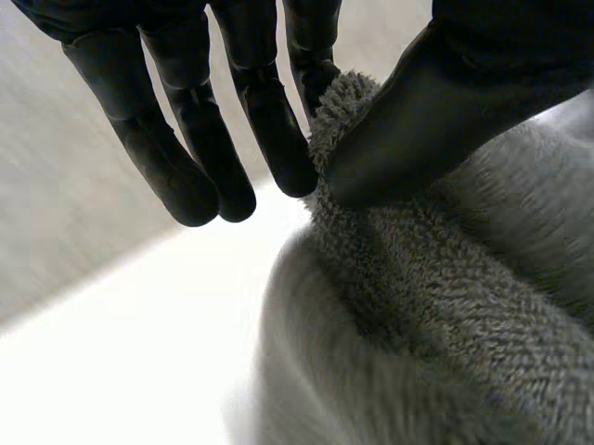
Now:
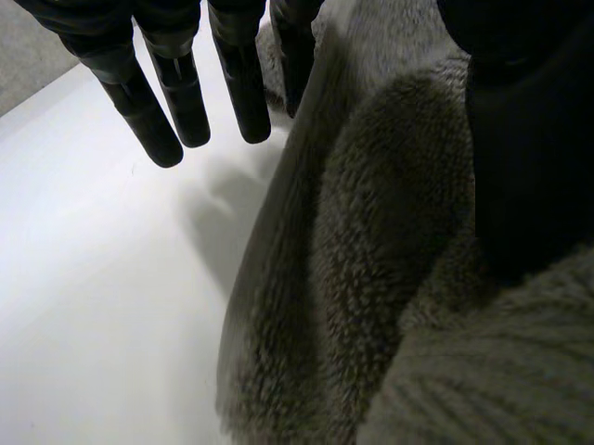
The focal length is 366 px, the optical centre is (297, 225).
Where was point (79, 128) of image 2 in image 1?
[141, 355]
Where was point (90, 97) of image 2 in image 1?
[157, 313]
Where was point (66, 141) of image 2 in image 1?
[125, 370]
